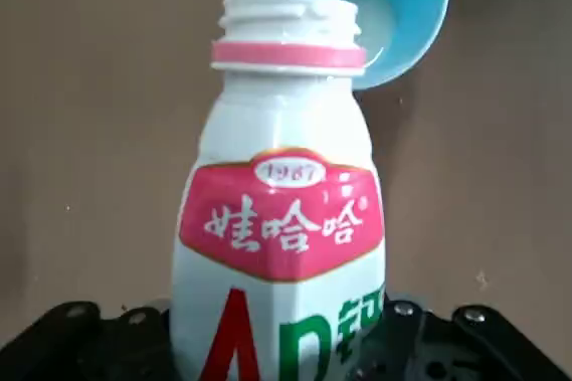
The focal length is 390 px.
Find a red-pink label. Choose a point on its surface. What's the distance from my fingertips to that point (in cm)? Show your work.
Where the fingertips would meet: pixel (302, 271), depth ~ 15.6 cm
Red-pink label: pixel (287, 215), depth ~ 8.5 cm
Forward = object depth - fingertip depth = 8.5 - 15.6 = -7.1 cm
Right of the fingertips ~ 0.0 cm
Down from the fingertips ~ -3.5 cm
Straight-line distance = sqrt(forward**2 + right**2 + down**2) = sqrt((-7.1)**2 + 0.0**2 + (-3.5)**2) = 7.9 cm
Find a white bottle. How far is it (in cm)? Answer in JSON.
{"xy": [277, 272], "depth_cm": 8.5}
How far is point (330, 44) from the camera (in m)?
0.088
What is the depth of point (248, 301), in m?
0.087
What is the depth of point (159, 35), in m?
0.230
